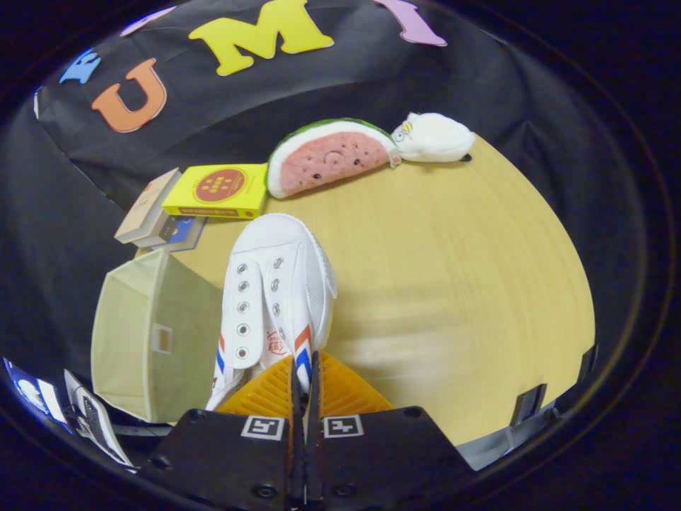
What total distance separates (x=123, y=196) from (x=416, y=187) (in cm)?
112.0

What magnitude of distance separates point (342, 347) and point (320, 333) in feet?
0.60

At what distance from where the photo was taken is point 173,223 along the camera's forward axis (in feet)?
1.58

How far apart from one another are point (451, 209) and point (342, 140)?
264mm

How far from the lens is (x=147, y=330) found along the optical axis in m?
0.18

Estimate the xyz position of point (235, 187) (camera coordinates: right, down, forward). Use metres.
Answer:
(-0.244, -0.191, 0.485)

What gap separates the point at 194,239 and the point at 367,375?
0.52 m

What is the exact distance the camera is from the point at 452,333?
0.878ft

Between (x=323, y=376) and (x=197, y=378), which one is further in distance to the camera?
(x=197, y=378)

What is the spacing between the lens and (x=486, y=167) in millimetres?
447

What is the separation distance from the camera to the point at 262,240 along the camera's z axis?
167 millimetres

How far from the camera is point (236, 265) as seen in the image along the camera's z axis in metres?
0.16

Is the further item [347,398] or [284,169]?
[284,169]

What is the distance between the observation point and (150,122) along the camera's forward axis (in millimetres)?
432

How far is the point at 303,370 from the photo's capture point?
0.375 feet

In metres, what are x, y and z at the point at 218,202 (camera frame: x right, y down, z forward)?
(-0.272, -0.141, 0.453)

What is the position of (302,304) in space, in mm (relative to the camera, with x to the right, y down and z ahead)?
(-23, 34, 136)

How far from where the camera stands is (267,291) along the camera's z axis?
14.6cm

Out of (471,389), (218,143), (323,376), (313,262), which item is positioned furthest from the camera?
(218,143)

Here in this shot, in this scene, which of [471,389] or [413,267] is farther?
[413,267]

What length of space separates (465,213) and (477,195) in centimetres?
7.6

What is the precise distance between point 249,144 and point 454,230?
2.213 ft

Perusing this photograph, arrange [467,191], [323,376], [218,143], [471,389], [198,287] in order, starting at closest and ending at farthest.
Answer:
1. [323,376]
2. [471,389]
3. [198,287]
4. [467,191]
5. [218,143]
